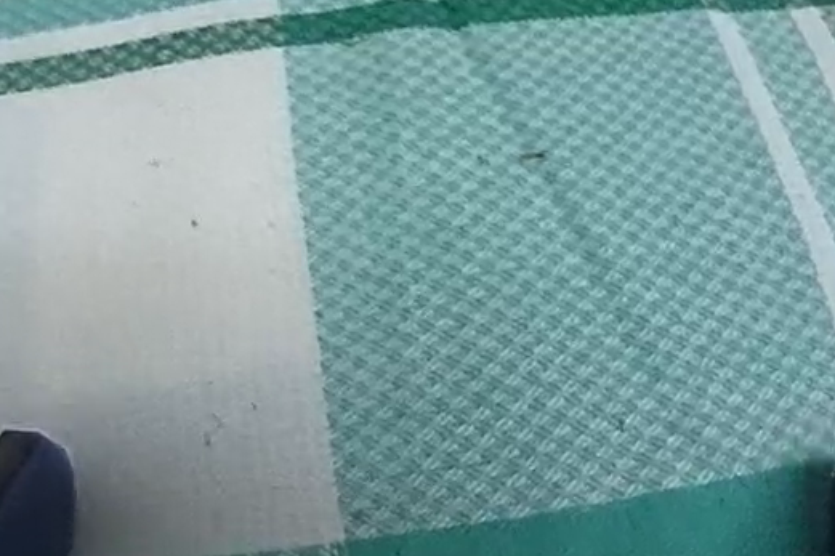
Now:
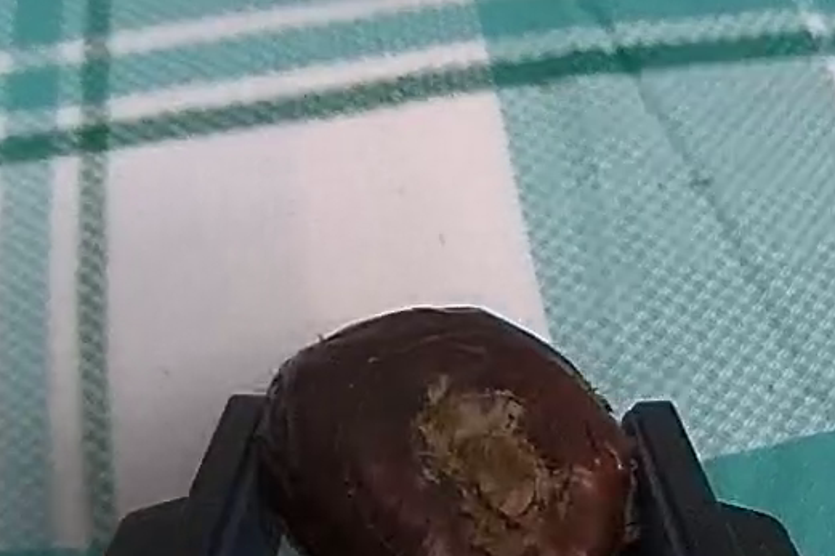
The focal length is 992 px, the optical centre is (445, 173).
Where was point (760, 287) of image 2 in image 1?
[610, 290]
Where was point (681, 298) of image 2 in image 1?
[501, 303]
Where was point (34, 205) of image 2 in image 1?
out of view
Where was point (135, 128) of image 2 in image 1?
out of view
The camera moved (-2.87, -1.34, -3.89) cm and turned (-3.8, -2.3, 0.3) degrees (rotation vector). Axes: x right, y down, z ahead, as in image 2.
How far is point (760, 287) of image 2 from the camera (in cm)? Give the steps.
Match in image 1: (610, 290)
Lens distortion: too large to triangulate
Depth ≈ 17.0 cm
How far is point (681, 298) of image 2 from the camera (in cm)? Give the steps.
Match in image 1: (501, 303)
Lens distortion: small
With the camera's turn undone = (501, 303) rotated by (3.8, 2.3, -0.3) degrees = (541, 236)
Disparity in x = 541 − 681 = -140 px
Pixels from centre = 541 − 445 = 96 px
Depth = (focal length × move right − pixels from centre × move ahead) / disparity = (992 × (-2.87) − 96 × (-3.89)) / (-140) = (-2847.04 − (-373.44)) / (-140) = -2473.6 / (-140) = 17.7 cm
